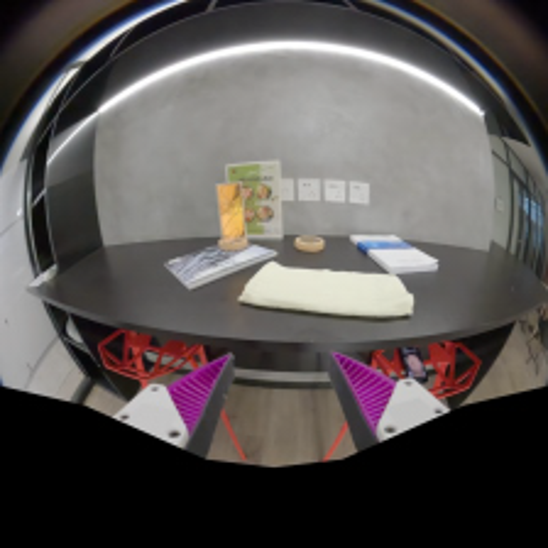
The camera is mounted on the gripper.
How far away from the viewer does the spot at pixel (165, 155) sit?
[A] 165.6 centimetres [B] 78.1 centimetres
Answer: B
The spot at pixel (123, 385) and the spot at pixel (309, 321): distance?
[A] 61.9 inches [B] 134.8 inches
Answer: A
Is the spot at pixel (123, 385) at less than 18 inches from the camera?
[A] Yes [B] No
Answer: B
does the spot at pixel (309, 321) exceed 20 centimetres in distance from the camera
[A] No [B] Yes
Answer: B
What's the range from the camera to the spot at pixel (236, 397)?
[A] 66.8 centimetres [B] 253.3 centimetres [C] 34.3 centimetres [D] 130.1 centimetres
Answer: D
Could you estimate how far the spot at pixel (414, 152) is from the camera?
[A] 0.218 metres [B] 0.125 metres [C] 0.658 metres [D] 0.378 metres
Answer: C
